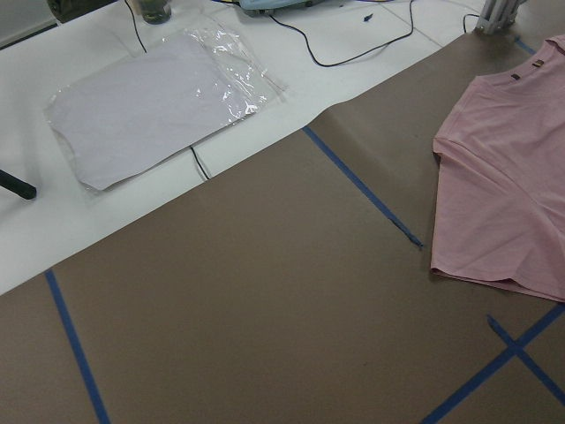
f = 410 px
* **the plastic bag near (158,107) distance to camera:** 0.81 meters
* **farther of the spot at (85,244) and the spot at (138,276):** The spot at (85,244)
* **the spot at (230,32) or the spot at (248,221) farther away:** The spot at (230,32)
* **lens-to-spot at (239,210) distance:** 0.56 meters
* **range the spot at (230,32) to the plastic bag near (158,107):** 0.26 meters
